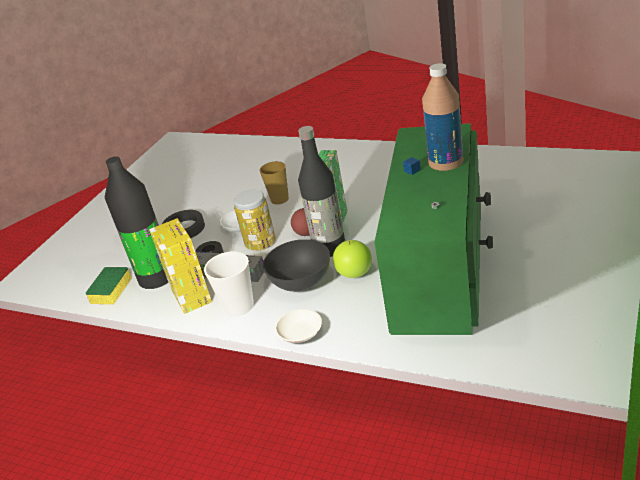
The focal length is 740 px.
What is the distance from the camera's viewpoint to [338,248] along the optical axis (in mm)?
1560

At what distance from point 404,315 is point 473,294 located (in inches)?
5.28

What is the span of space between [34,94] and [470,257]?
10.512ft

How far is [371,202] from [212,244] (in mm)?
399

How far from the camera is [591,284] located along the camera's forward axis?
4.718ft

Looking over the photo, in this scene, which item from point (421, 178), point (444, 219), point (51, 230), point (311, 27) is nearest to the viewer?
point (444, 219)

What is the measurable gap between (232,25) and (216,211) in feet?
9.298

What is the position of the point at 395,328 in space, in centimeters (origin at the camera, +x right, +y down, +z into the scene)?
(14.3, 16.8, 140.6)

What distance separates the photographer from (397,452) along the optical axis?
7.729 ft

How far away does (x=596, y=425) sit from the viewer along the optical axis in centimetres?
231.0

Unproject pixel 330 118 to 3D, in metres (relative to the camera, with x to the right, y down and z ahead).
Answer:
(0.063, -0.725, 4.426)

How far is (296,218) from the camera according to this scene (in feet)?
5.601

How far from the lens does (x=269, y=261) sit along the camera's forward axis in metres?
1.606

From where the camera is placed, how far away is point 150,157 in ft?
7.330

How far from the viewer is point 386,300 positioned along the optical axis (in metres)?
1.369

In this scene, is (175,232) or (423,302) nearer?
(423,302)

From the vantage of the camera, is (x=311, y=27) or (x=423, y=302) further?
(x=311, y=27)
